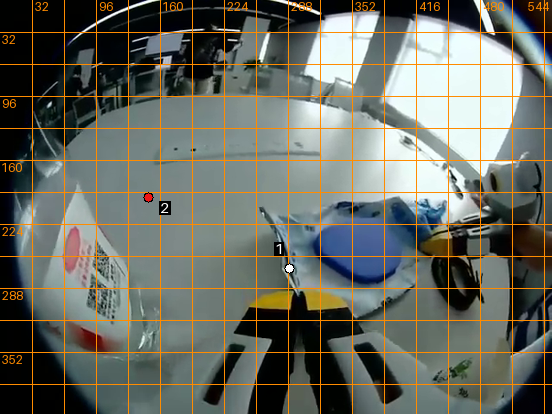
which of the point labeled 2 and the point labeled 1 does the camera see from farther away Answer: the point labeled 2
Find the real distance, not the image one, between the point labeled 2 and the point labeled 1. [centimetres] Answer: about 17.9 cm
